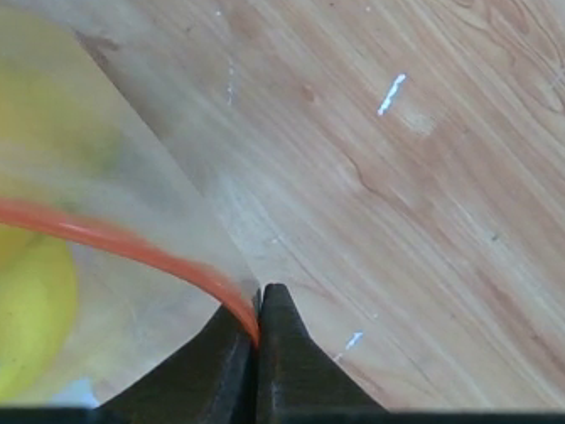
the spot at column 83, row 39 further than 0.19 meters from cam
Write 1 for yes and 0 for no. 1
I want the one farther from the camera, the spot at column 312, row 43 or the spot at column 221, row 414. spot at column 312, row 43
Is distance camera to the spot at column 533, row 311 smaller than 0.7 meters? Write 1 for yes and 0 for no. 1
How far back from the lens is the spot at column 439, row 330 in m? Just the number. 0.393
